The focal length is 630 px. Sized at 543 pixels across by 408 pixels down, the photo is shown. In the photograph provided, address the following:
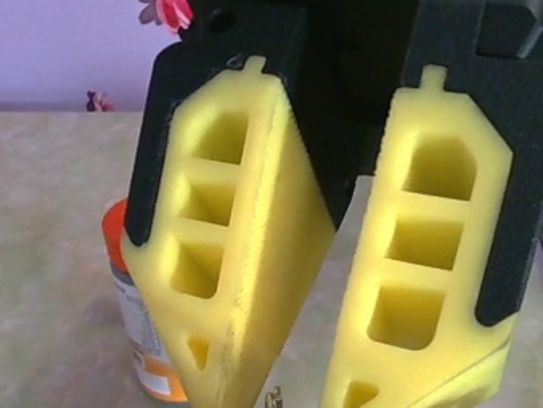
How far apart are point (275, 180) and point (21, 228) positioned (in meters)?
0.45

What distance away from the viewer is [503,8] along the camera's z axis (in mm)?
101

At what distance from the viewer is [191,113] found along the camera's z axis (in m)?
0.12

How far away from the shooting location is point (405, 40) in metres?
0.12

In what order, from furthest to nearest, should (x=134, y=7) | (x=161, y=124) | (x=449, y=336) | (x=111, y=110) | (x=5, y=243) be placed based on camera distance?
(x=111, y=110) > (x=134, y=7) > (x=5, y=243) > (x=161, y=124) > (x=449, y=336)

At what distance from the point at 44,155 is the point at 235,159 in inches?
22.41

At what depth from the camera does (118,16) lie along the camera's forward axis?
0.74 metres

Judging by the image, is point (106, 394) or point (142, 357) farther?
point (106, 394)

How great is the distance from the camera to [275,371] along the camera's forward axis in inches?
14.07

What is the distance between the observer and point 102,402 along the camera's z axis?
34.4 centimetres

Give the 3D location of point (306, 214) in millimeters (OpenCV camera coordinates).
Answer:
(7, 2, 134)

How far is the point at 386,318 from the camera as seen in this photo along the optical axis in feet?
0.34

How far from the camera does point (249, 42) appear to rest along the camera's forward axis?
0.390ft

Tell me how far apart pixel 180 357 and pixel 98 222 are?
1.413 feet

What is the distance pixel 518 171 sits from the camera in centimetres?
9.4

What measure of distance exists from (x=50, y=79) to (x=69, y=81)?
2.6cm

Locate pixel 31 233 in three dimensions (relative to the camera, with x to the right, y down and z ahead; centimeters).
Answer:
(-19.6, 2.5, 51.2)

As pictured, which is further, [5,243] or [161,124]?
[5,243]

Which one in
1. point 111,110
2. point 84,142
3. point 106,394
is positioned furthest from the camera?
point 111,110

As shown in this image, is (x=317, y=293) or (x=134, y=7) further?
(x=134, y=7)

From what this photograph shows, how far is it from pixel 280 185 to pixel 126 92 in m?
0.71

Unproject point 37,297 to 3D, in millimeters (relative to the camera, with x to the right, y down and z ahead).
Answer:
(-163, 66, 434)

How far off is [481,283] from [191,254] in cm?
5.1
